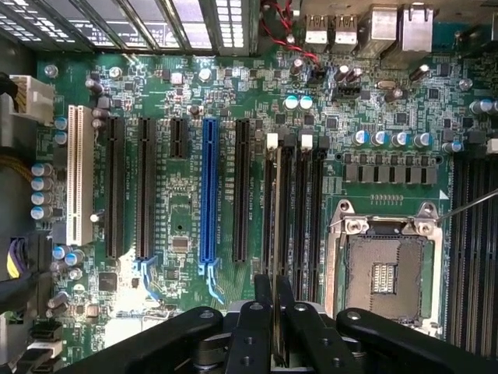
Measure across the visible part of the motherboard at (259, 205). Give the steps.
Physical size ≈ 26.6 cm
Endpoints: (39, 209), (450, 202)
Size in pixels = √((450 − 39)² + (209 − 202)²) = 411 px
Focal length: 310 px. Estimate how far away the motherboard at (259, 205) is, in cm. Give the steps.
Distance = focal length × physical size / size in pixels = 310 × 26.6 / 411 = 20.1 cm
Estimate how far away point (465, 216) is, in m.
0.199
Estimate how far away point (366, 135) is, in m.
0.193
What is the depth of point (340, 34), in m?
0.183
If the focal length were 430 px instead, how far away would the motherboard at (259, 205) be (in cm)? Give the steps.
Distance = focal length × physical size / size in pixels = 430 × 26.6 / 411 = 27.8 cm
